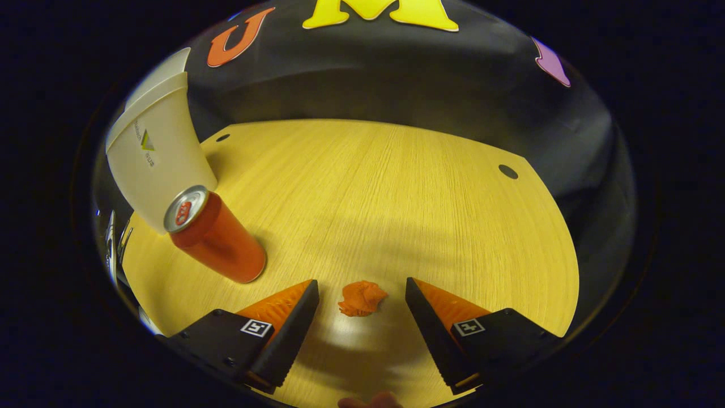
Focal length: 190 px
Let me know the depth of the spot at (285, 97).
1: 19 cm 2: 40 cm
2
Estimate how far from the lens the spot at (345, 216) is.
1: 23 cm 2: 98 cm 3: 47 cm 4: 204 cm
1
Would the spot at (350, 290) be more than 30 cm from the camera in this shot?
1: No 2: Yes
1
